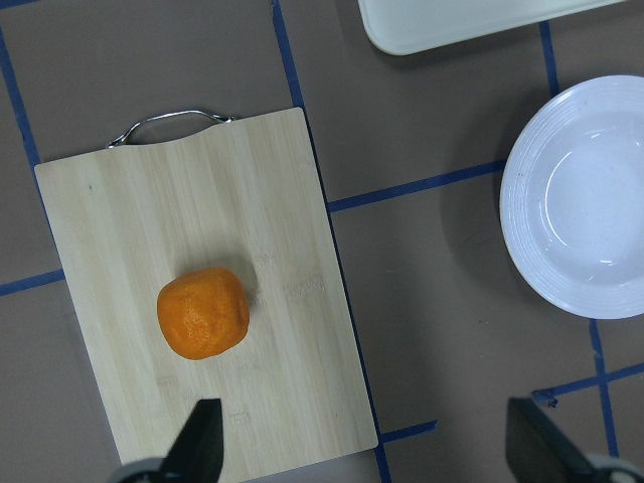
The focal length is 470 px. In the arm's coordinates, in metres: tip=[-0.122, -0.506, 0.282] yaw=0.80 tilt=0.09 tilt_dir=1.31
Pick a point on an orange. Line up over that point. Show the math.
Orange: pixel (202, 306)
Where the gripper would land: (318, 284)
Gap right in the image ≈ -0.094 m
Gap up in the image ≈ -0.004 m
Image right, in the arm's axes = (cos(yaw), sin(yaw)) = (cos(0.80), sin(0.80)) = (0.697, 0.717)
Image up, in the arm's axes = (-sin(yaw), cos(yaw)) = (-0.717, 0.697)
Move = gap right × image right + gap up × image up = -0.094 × (0.697, 0.717) + (-0.004) × (-0.717, 0.697) = (-0.063, -0.070) m
New position = tip + move = (-0.122, -0.506) + (-0.063, -0.070) = (-0.185, -0.576) m
Distance to move = √((-0.063)² + (-0.070)²) = 0.094 m
Lined up before the move (within 0.02 m)? 0.094 ≥ 0.02, so no
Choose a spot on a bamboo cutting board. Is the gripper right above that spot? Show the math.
Bamboo cutting board: pixel (226, 195)
Where the gripper would land: (318, 284)
Gap right in the image ≈ -0.082 m
Gap up in the image ≈ 0.084 m
Image right, in the arm's axes = (cos(yaw), sin(yaw)) = (cos(0.80), sin(0.80)) = (0.697, 0.717)
Image up, in the arm's axes = (-sin(yaw), cos(yaw)) = (-0.717, 0.697)
Move = gap right × image right + gap up × image up = -0.082 × (0.697, 0.717) + 0.084 × (-0.717, 0.697) = (-0.117, 0.000) m
New position = tip + move = (-0.122, -0.506) + (-0.117, 0.000) = (-0.239, -0.506) m
Distance to move = √((-0.117)² + 0.000²) = 0.117 m
Lined up (within 0.02 m)? 0.117 ≥ 0.02, so no
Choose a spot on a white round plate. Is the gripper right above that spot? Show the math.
White round plate: pixel (574, 175)
Where the gripper would land: (318, 284)
Gap right in the image ≈ 0.246 m
Gap up in the image ≈ 0.095 m
Image right, in the arm's axes = (cos(yaw), sin(yaw)) = (cos(0.80), sin(0.80)) = (0.697, 0.717)
Image up, in the arm's axes = (-sin(yaw), cos(yaw)) = (-0.717, 0.697)
Move = gap right × image right + gap up × image up = 0.246 × (0.697, 0.717) + 0.095 × (-0.717, 0.697) = (0.103, 0.243) m
New position = tip + move = (-0.122, -0.506) + (0.103, 0.243) = (-0.019, -0.263) m
Distance to move = √(0.103² + 0.243²) = 0.264 m
Lined up (within 0.02 m)? 0.264 ≥ 0.02, so no
